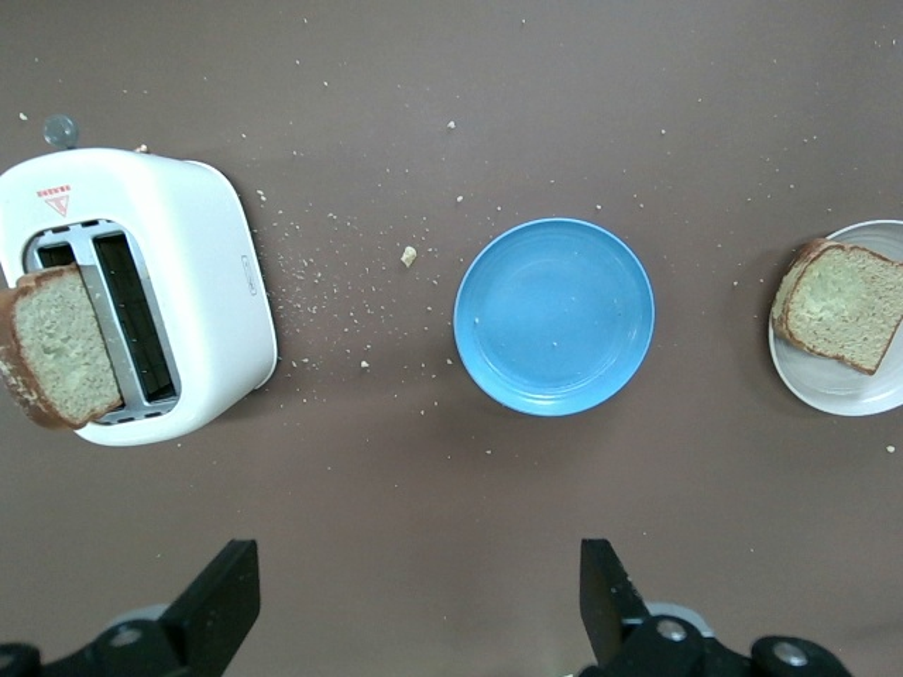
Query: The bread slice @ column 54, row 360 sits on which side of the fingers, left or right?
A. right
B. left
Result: B.
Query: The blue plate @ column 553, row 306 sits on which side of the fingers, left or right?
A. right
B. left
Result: A.
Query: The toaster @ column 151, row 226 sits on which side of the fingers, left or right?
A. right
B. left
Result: B.
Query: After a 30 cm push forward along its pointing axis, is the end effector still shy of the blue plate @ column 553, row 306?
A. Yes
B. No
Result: A.
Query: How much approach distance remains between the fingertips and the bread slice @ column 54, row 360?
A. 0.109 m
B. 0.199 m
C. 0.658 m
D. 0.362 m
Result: B.
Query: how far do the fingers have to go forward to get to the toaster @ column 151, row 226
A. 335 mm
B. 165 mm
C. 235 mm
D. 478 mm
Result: C.
